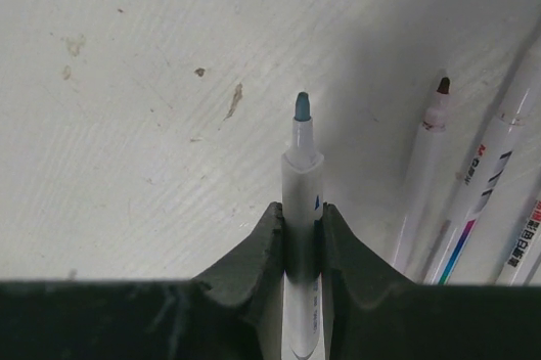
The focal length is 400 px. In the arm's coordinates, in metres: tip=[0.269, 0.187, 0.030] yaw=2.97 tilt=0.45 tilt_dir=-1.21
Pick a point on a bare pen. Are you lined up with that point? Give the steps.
Bare pen: pixel (304, 156)
Spot straight below the gripper: (304, 211)
Gap right in the image: about 0.003 m
Gap up in the image: about 0.029 m
Image right, in the arm's axes = (cos(yaw), sin(yaw)) = (cos(2.97), sin(2.97)) = (-0.985, 0.171)
Image up, in the arm's axes = (-sin(yaw), cos(yaw)) = (-0.171, -0.985)
Move = gap right * image right + gap up * image up = 0.003 * (-0.985, 0.171) + 0.029 * (-0.171, -0.985) = (-0.008, -0.028) m
Target = tip + move = (0.269, 0.187) + (-0.008, -0.028) = (0.261, 0.159) m
Distance to move = sqrt((-0.008)^2 + (-0.028)^2) = 0.029 m
Lined up (within 0.02 m)? 0.029 >= 0.02, so no
